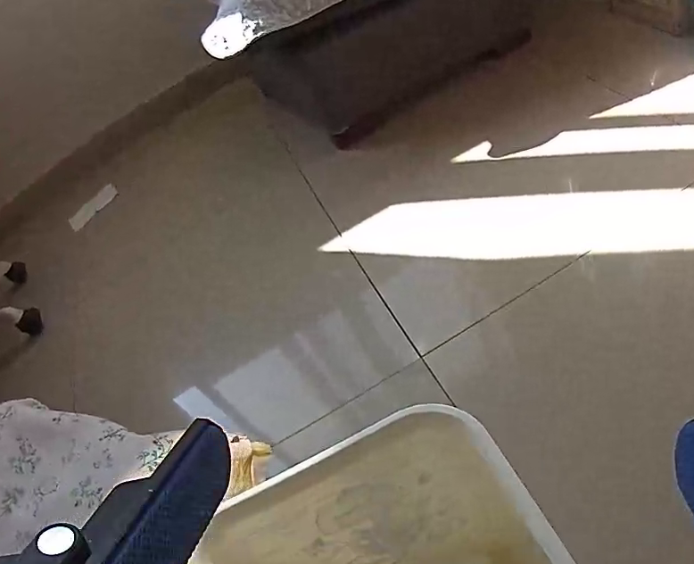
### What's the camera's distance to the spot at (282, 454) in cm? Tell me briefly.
67.7 centimetres from the camera.

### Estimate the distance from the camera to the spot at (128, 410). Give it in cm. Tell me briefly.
Approximately 85.2 centimetres.

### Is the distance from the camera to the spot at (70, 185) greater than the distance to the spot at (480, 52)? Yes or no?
Yes.

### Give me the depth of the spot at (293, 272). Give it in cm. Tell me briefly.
Roughly 90.9 centimetres from the viewpoint.

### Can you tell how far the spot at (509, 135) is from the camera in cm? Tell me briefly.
Estimated at 93.5 centimetres.

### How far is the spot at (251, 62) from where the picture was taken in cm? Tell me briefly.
Around 130.7 centimetres.

